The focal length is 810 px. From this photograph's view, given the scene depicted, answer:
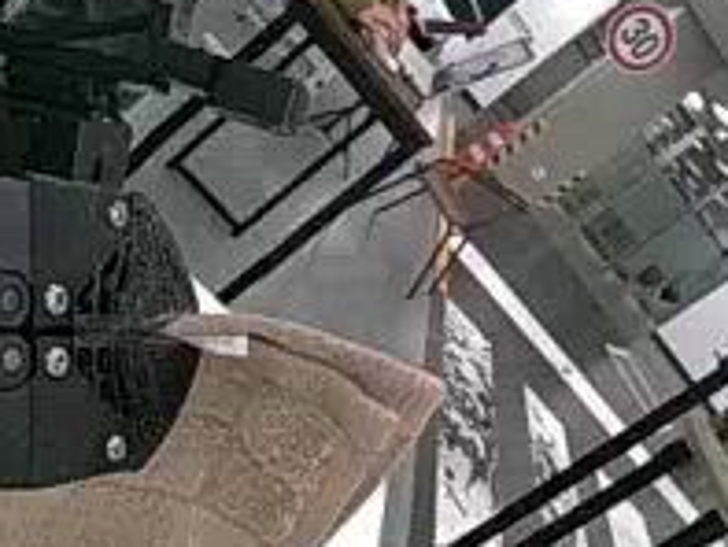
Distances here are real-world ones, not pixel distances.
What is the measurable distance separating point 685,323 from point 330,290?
15.859ft

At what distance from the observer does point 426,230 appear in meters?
5.211

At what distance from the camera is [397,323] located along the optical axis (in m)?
3.695

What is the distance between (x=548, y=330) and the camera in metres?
6.298

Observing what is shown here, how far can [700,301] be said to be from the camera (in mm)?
7020

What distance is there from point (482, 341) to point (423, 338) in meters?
0.870

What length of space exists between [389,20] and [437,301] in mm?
2912

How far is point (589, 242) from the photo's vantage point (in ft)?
24.194

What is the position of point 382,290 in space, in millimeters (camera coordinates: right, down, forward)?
(97, 82, 3836)

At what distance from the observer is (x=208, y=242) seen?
2.867m

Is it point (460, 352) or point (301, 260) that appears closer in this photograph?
point (301, 260)

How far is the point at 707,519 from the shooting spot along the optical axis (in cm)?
198.1

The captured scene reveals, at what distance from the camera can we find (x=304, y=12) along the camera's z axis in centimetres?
145.8

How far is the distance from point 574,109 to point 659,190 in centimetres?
107.1

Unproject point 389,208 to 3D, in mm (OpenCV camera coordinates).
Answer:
(166, -377, 4796)

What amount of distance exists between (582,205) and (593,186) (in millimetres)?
198

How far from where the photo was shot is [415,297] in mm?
4163

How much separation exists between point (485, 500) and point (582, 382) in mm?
3207

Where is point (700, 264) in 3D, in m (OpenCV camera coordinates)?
(3.059, -0.091, 7.003)
